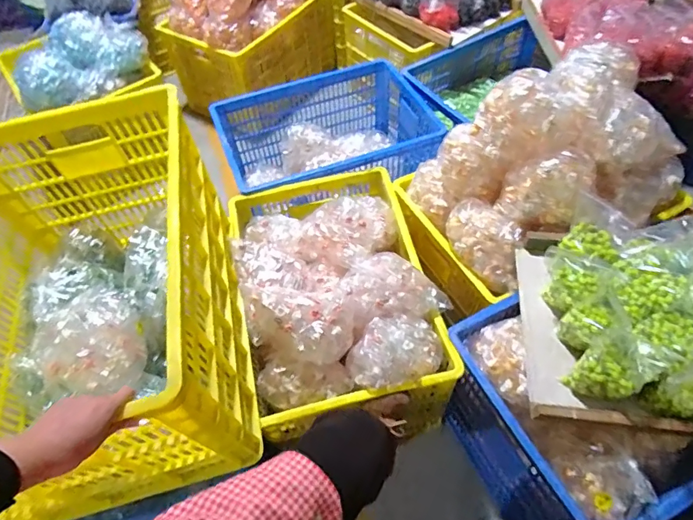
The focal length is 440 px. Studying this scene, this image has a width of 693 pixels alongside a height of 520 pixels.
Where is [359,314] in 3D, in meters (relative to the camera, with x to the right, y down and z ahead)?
(0.028, 0.118, 0.957)

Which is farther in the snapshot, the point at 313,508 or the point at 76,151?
the point at 76,151

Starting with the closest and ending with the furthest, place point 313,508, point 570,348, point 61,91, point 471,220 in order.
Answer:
1. point 313,508
2. point 570,348
3. point 471,220
4. point 61,91

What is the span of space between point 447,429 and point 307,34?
162.3 cm

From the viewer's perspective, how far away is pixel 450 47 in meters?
1.505

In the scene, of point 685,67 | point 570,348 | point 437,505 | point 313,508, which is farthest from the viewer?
point 685,67

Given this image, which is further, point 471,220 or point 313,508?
point 471,220

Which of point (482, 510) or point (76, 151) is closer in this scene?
point (76, 151)

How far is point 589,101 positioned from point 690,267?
1.214 feet

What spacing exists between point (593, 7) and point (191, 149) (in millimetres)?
1244

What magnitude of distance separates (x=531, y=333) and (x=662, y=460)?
0.321 m

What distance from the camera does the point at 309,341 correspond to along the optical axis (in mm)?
865

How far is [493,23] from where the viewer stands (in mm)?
1565

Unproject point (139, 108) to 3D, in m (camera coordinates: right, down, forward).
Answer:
(-0.413, -0.302, 0.880)

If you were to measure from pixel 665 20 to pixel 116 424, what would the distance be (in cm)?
160.5

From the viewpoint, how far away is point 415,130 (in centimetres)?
149.7

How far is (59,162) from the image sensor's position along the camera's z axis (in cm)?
91.9

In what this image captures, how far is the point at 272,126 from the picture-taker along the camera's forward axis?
1570mm

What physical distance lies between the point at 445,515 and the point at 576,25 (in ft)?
4.831

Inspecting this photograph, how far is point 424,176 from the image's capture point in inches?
44.69

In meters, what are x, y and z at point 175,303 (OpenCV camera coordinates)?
(-0.224, 0.057, 0.581)

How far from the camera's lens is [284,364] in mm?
931

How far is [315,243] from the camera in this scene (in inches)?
43.02
